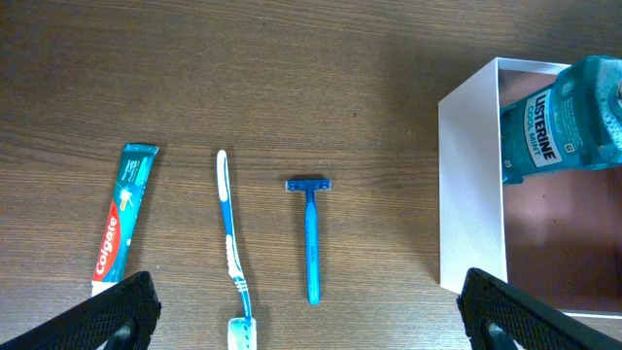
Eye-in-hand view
If each half of the frame held a separate inventory, which half's inventory, right or left, would be missing the toothpaste tube? Return JSON. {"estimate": "right"}
Suppose the toothpaste tube gets nudged to the right in the picture; would it end up more centred? Return JSON. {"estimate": "yes"}
